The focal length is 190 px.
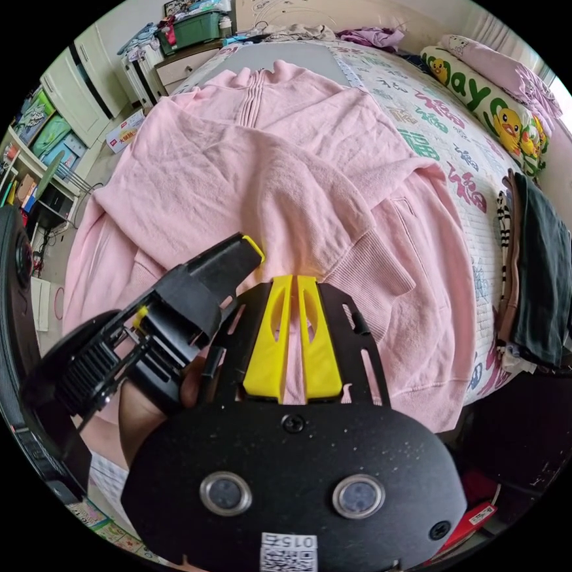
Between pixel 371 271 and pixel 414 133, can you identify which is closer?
pixel 371 271

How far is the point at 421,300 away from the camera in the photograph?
179 millimetres

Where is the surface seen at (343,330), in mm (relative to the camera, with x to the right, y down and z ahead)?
(26, 20, 80)

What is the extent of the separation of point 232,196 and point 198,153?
0.128 m

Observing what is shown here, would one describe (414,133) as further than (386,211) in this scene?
Yes

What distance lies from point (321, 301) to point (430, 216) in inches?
10.74

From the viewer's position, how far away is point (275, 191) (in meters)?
0.188

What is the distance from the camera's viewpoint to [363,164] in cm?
23.0

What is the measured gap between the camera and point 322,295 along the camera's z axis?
0.330ft

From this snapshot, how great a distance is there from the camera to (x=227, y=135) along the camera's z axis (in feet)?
0.775

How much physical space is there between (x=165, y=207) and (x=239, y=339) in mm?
238

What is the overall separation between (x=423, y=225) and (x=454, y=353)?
0.630 ft

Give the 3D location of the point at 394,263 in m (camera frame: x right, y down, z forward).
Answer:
(0.115, -0.024, 0.176)

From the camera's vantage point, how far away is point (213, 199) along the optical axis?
0.703 ft

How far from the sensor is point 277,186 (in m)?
0.188

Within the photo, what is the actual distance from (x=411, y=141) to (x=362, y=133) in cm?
15.4

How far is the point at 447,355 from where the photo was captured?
0.180m

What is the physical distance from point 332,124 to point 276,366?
1.241ft

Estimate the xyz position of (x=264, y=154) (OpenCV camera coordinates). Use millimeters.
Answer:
(-30, -173, 209)

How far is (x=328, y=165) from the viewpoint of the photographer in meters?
0.188
